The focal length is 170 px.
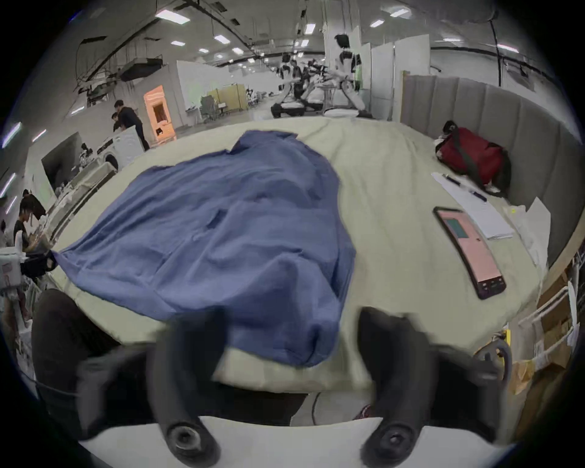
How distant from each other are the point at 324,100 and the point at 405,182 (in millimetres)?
4645

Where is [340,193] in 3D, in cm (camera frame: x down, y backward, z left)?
(-6.6, -26.6, -7.7)

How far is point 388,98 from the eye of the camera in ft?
7.330

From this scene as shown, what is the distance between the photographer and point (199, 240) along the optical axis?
0.200 m

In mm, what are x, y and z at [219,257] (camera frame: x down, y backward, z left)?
(26, -176, 79)

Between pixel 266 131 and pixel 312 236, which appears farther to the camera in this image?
pixel 266 131

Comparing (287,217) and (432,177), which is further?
(432,177)

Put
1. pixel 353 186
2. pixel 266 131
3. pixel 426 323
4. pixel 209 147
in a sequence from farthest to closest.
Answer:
pixel 209 147 → pixel 266 131 → pixel 353 186 → pixel 426 323

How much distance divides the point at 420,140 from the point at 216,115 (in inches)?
286.59

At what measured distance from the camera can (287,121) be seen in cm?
80.9

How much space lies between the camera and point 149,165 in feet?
1.928

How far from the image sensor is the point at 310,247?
7.06 inches

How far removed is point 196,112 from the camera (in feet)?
16.158

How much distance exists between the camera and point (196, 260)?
0.178m

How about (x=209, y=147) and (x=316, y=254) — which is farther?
(x=209, y=147)

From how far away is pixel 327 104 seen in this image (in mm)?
3553

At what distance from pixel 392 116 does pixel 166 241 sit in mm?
3633

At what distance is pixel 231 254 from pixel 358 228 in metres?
0.156

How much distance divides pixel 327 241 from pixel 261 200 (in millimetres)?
115

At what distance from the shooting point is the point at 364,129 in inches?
23.58

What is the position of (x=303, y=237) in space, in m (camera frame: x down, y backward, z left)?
(0.004, -0.190, -0.012)

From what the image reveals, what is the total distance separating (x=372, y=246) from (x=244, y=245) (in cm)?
14.7

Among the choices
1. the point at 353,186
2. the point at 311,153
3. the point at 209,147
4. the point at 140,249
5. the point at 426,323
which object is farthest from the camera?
the point at 209,147
